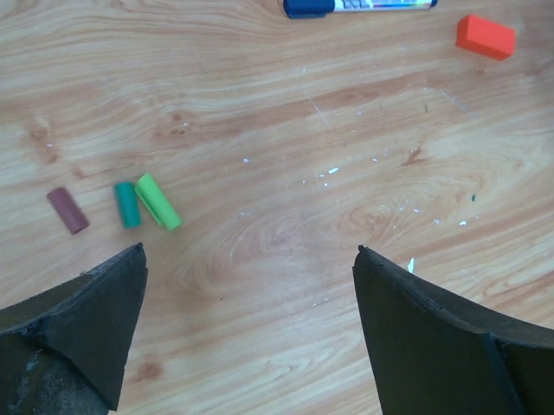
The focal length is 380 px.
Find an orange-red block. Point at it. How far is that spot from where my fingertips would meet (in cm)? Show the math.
Where the fingertips would meet: pixel (250, 254), depth ≈ 14.9 cm
Orange-red block: pixel (486, 38), depth ≈ 32.6 cm
Ahead = object depth − fingertip depth = 32.6 − 14.9 = 17.7 cm
Right of the fingertips ≈ 20.6 cm
Down from the fingertips ≈ -17.0 cm
Total distance = √(ahead² + right² + down²) = √(17.7² + 20.6² + (-17.0)²) = 32.0 cm
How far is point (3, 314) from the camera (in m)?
0.08
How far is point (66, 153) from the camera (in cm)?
25.2
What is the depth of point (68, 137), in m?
0.25
